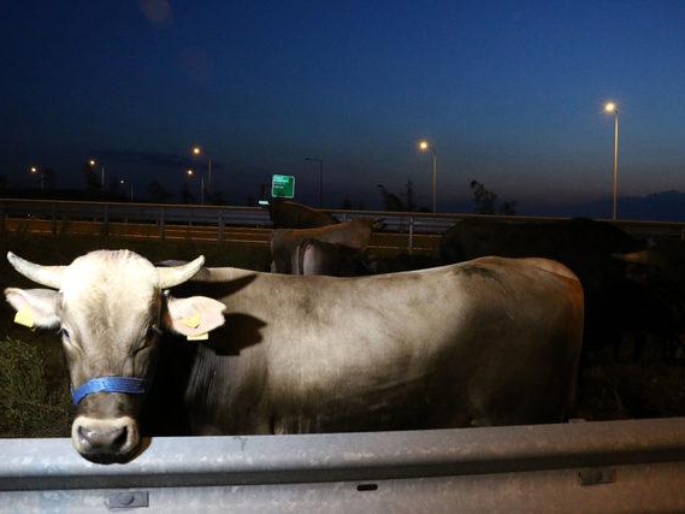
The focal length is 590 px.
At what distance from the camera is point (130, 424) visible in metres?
2.60

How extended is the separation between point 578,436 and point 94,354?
2244mm

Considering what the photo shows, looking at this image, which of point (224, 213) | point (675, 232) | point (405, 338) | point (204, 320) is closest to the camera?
point (204, 320)

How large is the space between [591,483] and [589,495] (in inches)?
1.7

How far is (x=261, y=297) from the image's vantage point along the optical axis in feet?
13.1

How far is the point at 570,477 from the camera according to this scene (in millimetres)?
2149

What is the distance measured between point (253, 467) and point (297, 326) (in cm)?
198

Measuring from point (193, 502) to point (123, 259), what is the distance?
170cm

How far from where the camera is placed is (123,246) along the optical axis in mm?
17703

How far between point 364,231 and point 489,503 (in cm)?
1000

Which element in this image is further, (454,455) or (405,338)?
(405,338)

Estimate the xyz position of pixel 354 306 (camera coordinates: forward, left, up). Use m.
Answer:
(4.01, -0.08, -0.33)

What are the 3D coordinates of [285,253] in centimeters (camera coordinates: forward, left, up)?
(1208, 116, 7)

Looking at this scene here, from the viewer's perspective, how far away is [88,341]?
9.71 ft

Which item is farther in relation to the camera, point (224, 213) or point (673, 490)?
point (224, 213)

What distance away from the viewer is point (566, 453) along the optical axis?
6.90ft

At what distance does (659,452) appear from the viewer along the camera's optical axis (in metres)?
2.19

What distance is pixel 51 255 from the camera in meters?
14.9

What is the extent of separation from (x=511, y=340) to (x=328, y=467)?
7.97ft

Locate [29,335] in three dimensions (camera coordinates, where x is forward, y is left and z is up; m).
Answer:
(9.53, 5.09, -1.27)

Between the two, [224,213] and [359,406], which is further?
[224,213]

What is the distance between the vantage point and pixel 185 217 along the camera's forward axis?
78.0ft

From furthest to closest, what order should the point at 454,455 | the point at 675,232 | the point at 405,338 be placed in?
the point at 675,232 > the point at 405,338 > the point at 454,455
